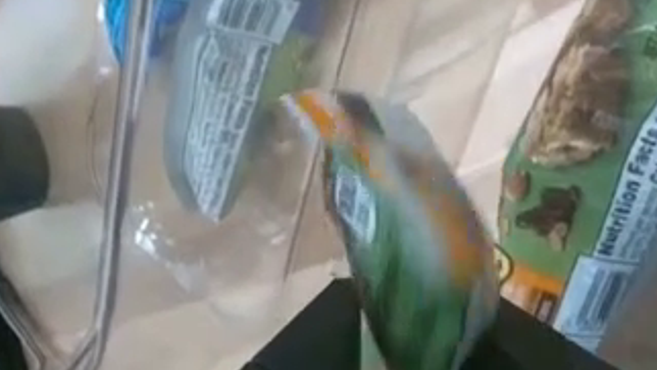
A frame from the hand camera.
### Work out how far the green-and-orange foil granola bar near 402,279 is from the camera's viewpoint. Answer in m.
Approximately 0.090 m.

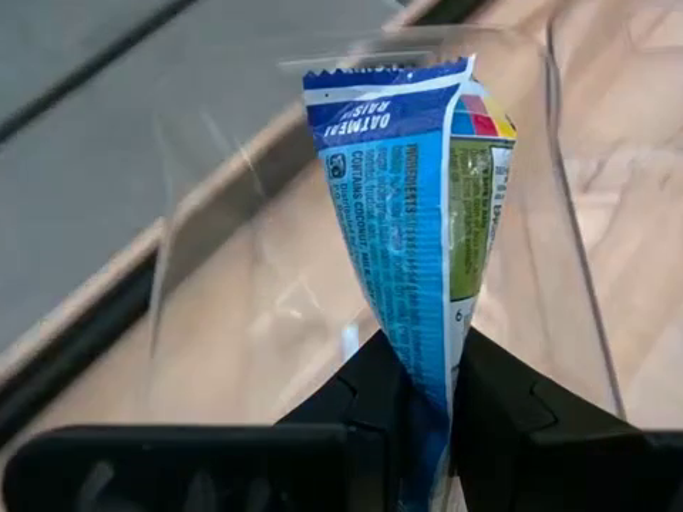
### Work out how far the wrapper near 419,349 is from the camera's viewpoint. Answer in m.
Approximately 0.077 m.

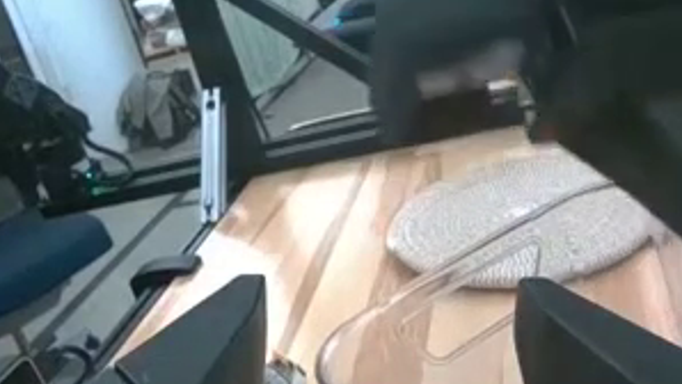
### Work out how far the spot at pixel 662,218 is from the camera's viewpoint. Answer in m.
Approximately 0.212 m.

